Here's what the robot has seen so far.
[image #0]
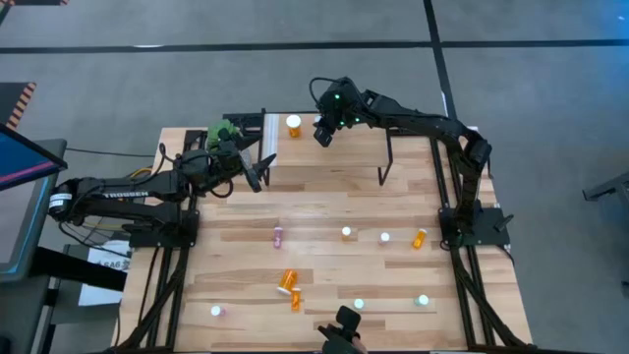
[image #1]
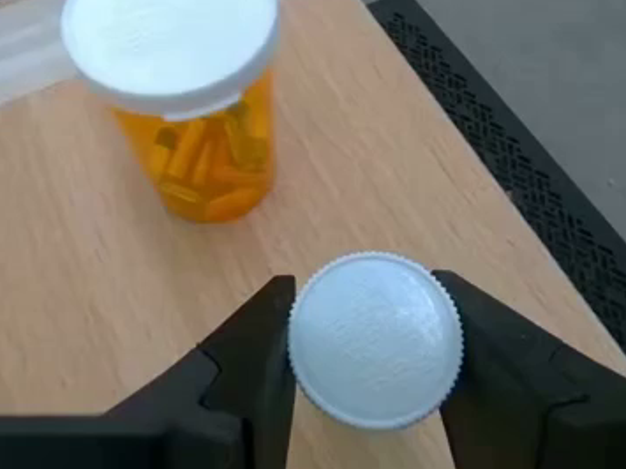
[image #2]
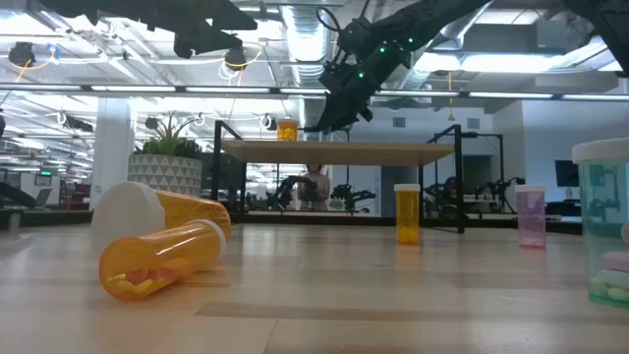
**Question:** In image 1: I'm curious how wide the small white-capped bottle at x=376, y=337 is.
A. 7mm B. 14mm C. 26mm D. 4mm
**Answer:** C

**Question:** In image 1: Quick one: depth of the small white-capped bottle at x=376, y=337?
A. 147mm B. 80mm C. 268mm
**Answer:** B

